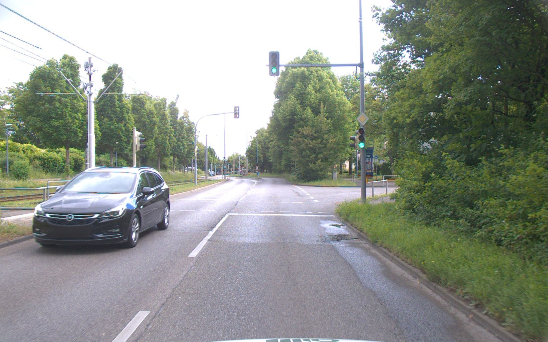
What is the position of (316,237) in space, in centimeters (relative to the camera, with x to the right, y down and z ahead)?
(89, 152, 1059)

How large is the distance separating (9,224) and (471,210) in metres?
9.45

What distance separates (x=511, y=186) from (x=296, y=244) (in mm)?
4485

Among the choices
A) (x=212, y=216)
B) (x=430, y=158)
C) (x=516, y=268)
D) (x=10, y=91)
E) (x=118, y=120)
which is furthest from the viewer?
(x=10, y=91)

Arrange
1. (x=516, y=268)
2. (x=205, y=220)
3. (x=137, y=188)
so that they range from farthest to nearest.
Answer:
(x=205, y=220)
(x=137, y=188)
(x=516, y=268)

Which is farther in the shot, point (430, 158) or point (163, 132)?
point (163, 132)

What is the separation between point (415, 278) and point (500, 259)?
116cm

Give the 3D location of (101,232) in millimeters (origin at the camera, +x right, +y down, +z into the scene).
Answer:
(-3221, 1122, 8399)

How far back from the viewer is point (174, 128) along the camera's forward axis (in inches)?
2976

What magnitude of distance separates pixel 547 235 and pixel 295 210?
11.4 m

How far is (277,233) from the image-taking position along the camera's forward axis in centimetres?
1100

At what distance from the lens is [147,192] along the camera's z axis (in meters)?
9.83

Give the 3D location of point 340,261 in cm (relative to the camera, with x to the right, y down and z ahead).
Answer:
(105, 151, 781)

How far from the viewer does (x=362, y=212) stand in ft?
41.1

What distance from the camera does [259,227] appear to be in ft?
39.5

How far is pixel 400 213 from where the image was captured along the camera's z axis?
37.4 ft

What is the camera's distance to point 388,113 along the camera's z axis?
14.7 m

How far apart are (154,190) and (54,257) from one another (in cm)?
248

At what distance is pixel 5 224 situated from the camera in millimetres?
9718

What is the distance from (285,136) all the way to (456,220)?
50135 mm

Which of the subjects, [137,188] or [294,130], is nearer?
[137,188]

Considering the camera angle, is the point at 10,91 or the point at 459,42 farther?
the point at 10,91

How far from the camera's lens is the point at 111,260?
24.8 ft
